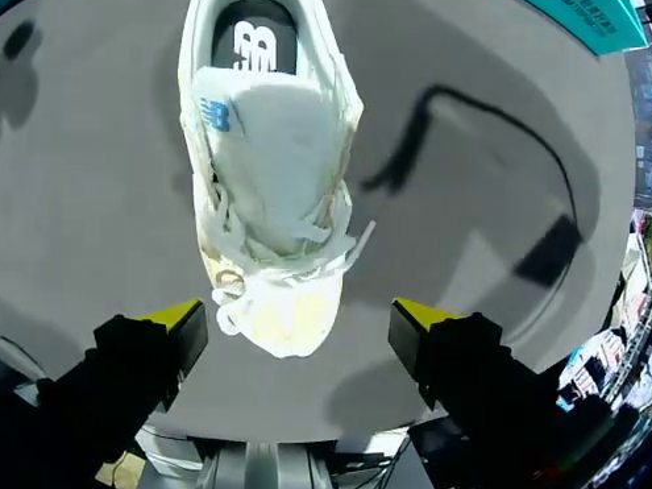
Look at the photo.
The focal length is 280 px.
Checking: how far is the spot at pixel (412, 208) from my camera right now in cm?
Maybe 23.9 centimeters.
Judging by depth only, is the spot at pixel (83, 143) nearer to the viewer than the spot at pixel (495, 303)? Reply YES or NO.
YES
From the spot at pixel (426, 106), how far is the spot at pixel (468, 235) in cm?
About 13.3 centimeters apart.
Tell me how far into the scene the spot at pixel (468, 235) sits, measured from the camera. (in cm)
Somewhere near 25.9 centimeters.
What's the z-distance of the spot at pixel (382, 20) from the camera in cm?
18.6 centimeters from the camera.
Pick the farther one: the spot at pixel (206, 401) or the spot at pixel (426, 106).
The spot at pixel (206, 401) sits farther back.
